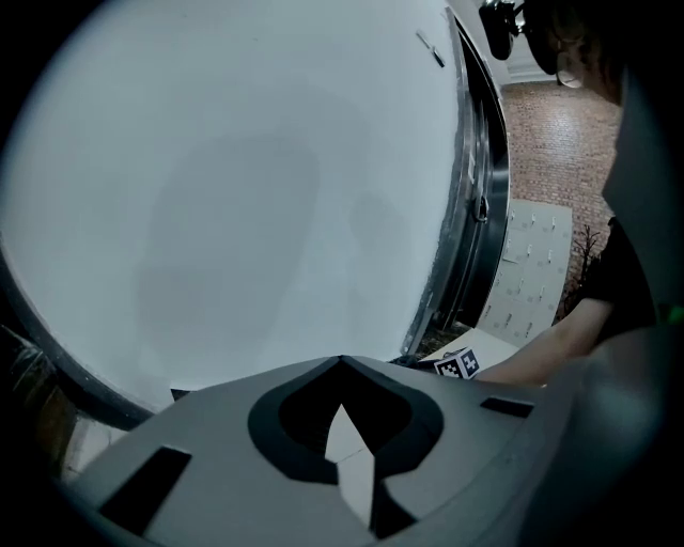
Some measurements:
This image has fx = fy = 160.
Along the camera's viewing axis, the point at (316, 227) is 244 millimetres out.
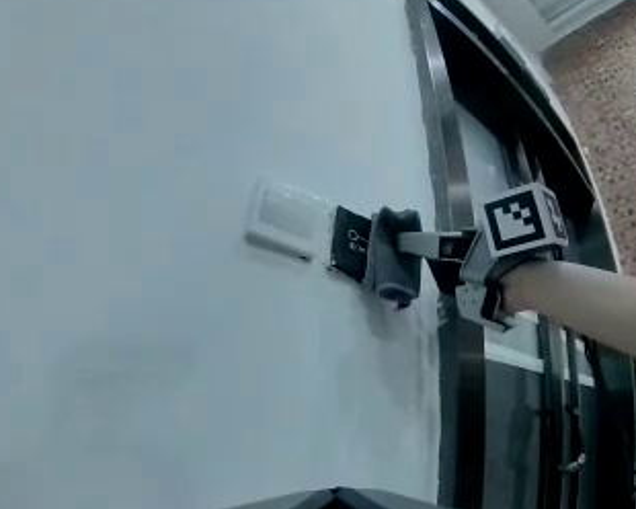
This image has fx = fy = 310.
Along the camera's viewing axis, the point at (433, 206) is 525 millimetres out.
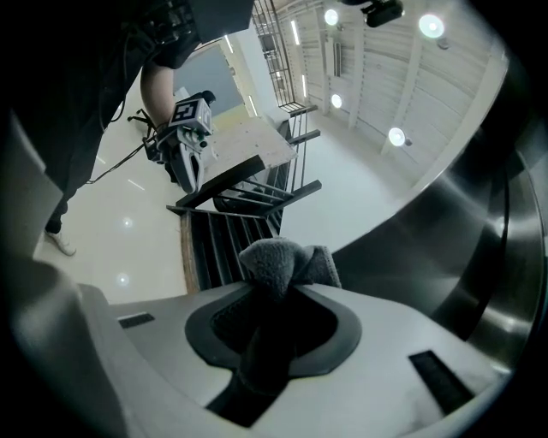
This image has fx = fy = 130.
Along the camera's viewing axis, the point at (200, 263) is 1229 millimetres out.
